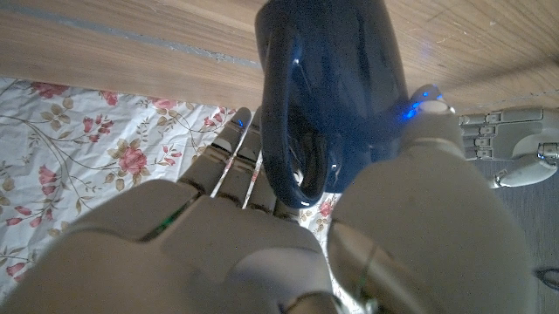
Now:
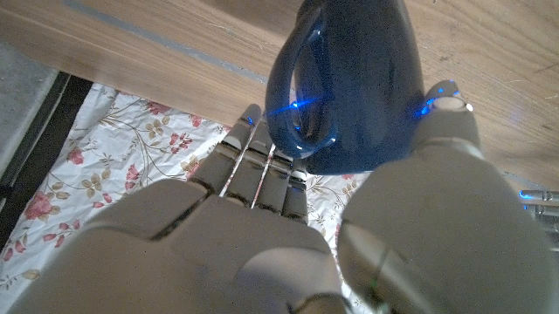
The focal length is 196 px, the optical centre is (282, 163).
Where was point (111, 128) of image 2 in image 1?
out of view
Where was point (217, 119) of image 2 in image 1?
[137, 92]
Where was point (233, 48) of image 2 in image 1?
[117, 12]
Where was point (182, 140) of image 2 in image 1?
[100, 125]
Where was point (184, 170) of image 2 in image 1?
[115, 158]
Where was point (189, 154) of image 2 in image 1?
[114, 139]
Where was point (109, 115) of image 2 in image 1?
out of view
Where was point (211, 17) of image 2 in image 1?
out of view
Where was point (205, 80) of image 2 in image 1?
[99, 52]
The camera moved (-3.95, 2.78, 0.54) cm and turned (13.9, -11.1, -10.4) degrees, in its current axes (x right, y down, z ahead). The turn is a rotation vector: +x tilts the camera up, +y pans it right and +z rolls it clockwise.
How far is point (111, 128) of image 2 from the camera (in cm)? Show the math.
In image 1: out of view, so can't triangulate
Depth by eye ≈ 47.1 cm
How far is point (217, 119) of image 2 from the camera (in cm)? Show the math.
In image 1: (137, 92)
Lens distortion: small, but non-square pixels can throw off triangulation
Depth by eye ≈ 51.0 cm
